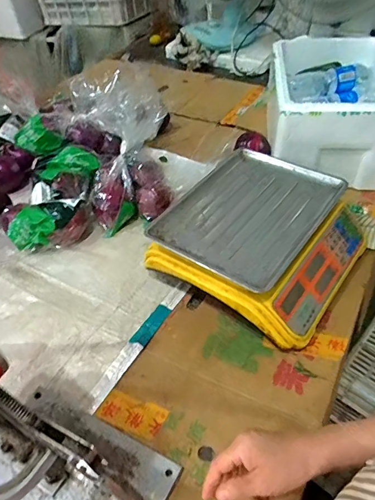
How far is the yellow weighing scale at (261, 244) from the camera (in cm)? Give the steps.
Endpoints: (157, 218), (322, 317)
Physical size ≈ 34.9 cm
Size in pixels = √((322 − 157)² + (317 − 218)²) = 192 px
Focal length ≈ 380 px
Distance from the camera = focal length × physical size / size in pixels = 380 × 34.9 / 192 = 69.1 cm
